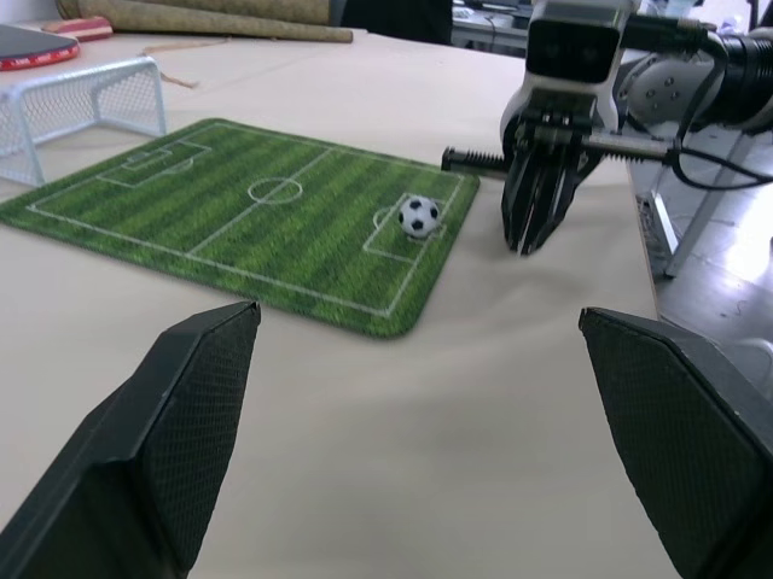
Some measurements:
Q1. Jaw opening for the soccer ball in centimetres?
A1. About 2.3cm

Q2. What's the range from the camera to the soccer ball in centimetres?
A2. About 26.3cm

